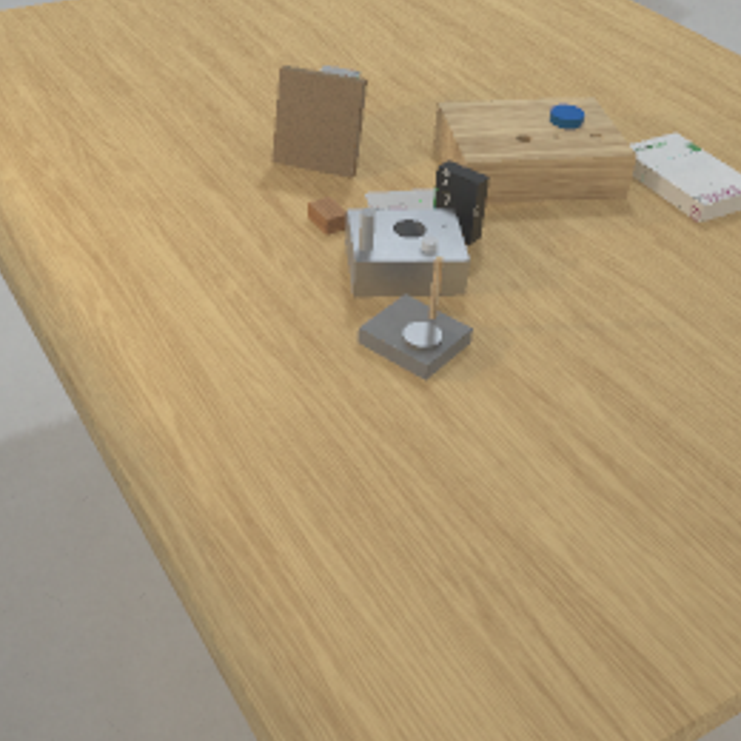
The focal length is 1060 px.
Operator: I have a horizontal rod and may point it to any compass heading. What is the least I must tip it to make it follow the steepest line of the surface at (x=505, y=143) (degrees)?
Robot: 1
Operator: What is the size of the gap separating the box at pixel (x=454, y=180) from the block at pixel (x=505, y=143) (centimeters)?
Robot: 4
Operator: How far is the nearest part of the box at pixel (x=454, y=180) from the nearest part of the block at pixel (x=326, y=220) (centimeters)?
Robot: 9
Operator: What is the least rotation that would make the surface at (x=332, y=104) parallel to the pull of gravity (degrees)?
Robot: 14
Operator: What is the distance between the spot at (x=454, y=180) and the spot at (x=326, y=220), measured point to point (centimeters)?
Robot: 14
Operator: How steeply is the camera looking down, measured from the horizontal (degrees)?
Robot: 41
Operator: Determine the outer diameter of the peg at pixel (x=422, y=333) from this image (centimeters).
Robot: 3
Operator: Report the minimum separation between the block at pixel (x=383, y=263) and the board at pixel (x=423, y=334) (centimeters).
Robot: 2
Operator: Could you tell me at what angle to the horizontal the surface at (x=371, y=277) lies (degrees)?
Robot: 89
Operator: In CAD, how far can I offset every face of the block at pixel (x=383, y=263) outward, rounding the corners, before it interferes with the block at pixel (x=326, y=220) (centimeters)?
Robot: 2
